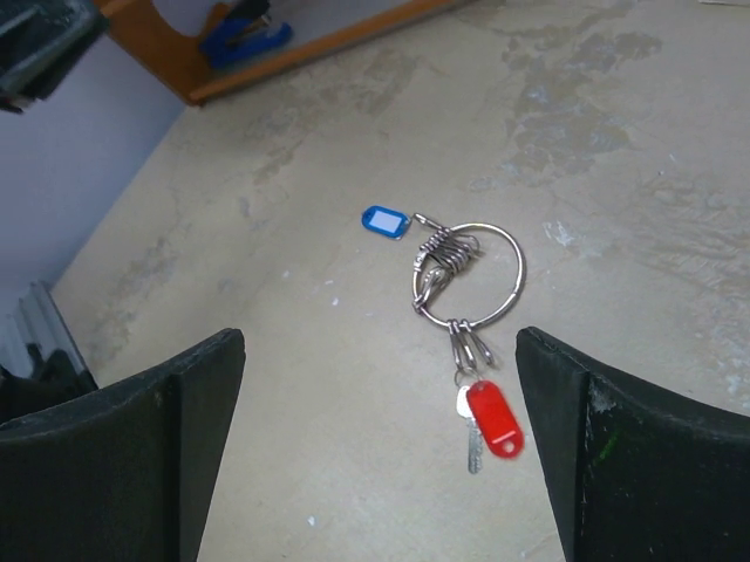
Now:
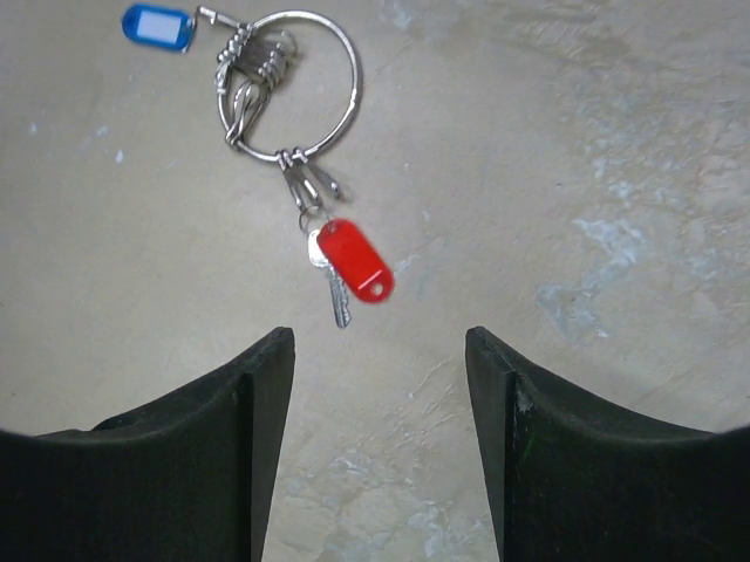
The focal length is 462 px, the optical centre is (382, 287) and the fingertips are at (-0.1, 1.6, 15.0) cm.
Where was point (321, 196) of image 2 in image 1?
[476, 360]
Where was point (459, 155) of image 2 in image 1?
[598, 348]
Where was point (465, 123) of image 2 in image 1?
[606, 324]
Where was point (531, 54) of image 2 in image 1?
[671, 278]
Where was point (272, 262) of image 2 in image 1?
[426, 404]
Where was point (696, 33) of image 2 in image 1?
out of view
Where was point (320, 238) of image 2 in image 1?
[469, 393]
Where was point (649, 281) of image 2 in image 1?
out of view
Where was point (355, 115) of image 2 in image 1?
[515, 303]
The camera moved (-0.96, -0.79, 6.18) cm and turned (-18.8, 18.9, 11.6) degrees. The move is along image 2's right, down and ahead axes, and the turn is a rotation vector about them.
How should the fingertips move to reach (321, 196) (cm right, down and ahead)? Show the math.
Same point in image 1: (476, 360)
Lens distortion: small
With the camera's turn undone = (476, 360) rotated by (18.8, -18.9, -11.6) degrees = (319, 202)
Parallax in y = 202 - 196 = 6 px, too small to triangulate
Estimated depth ≈ 24.5 cm
Right of the camera = (x - centre x) * depth / focal length = (321 - 382) * 24.5 / 462 = -3.2 cm
Down from the camera = (y - centre y) * depth / focal length = (196 - 287) * 24.5 / 462 = -4.8 cm
Offset = (right, down, depth) - fingertips = (-3.2, -4.8, 24.5) - (-0.1, 1.6, 15.0) = (-3.1, -6.4, 9.5) cm
Is that point where the fingertips would close? no
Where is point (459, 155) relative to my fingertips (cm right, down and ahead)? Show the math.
Same point in image 1: (598, 348)
Lens distortion: small
With the camera's turn undone = (598, 348) rotated by (18.8, -18.9, -11.6) degrees = (427, 169)
Parallax in x = 427 - 459 = -32 px
Pixels from centre = 427 - 382 = 45 px
Depth = (focal length * move right - pixels from centre * move ahead) / parallax = (462 * (-0.96) - 45 * 6.18) / (-32) = (-443.52 - 278.1) / (-32) = -721.62 / (-32) = 22.6 cm
Right of the camera = (x - centre x) * depth / focal length = (459 - 382) * 22.6 / 462 = 3.8 cm
Down from the camera = (y - centre y) * depth / focal length = (155 - 287) * 22.6 / 462 = -6.5 cm
Offset = (right, down, depth) - fingertips = (3.8, -6.5, 22.6) - (-0.1, 1.6, 15.0) = (3.9, -8.1, 7.6) cm
Is that point where the fingertips would close? no
